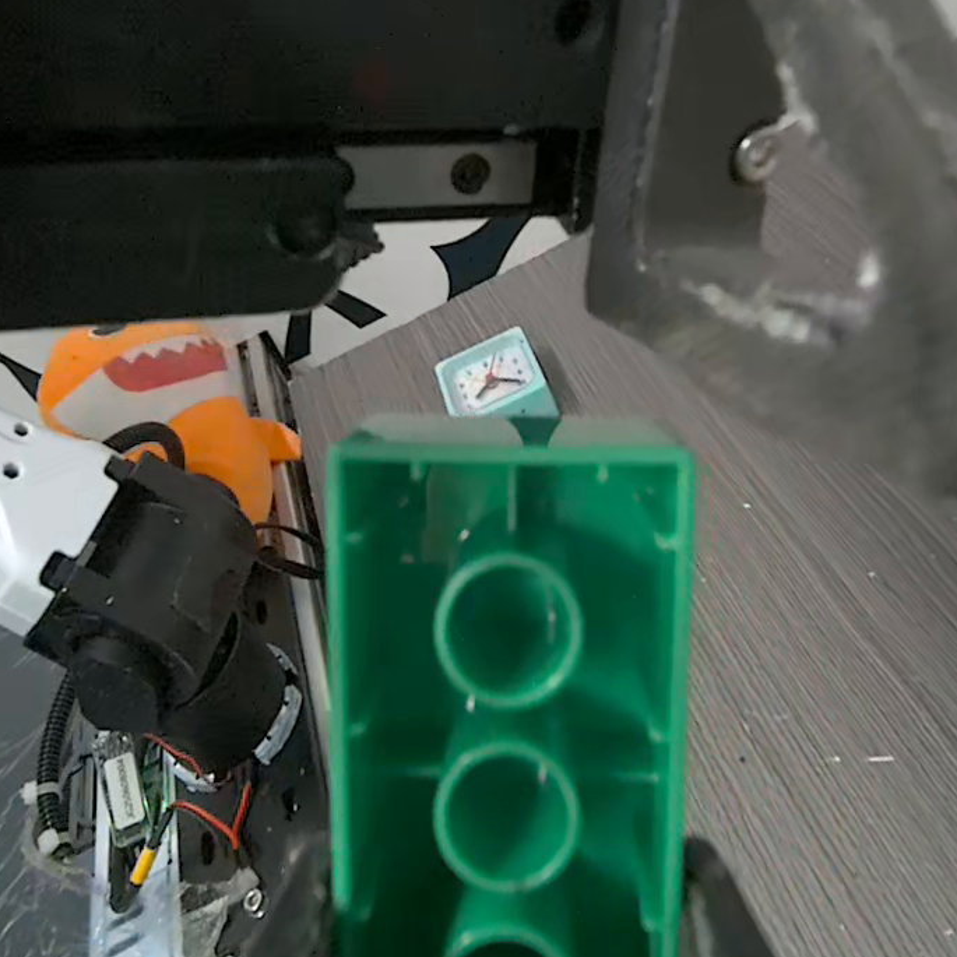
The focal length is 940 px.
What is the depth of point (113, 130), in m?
0.107
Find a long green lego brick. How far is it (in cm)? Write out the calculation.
Location: (507, 662)
Edges: (335, 798), (682, 798)
Apparent span = 682 - 335 = 347 px
True span: about 2.9 cm
Distance = focal length * true span / apparent span = 940 * 2.9 / 347 = 7.9 cm
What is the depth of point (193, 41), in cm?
10.5
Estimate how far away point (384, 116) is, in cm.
11.4
